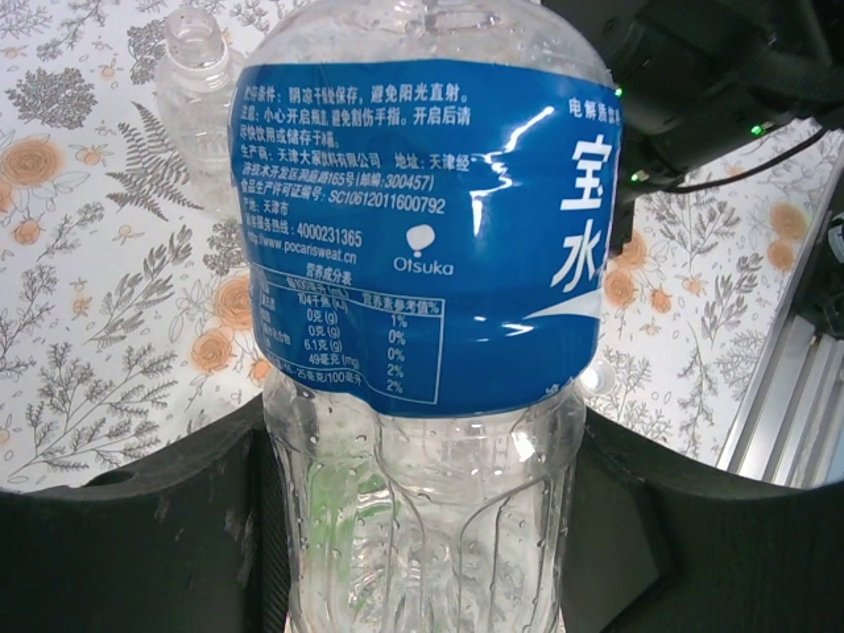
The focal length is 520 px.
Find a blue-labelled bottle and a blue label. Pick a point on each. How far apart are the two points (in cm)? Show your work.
Blue-labelled bottle: pixel (426, 145), depth ≈ 6.2 cm
Blue label: pixel (426, 201), depth ≈ 6.3 cm
Gap across the image ≈ 0.6 cm
Depth gap = 6.3 - 6.2 = 0.1 cm
Straight-line distance = √(gap across the image² + depth gap²) = √(0.6² + 0.1²) = 0.6 cm
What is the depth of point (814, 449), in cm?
43.0
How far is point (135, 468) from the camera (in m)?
0.082
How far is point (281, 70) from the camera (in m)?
0.068
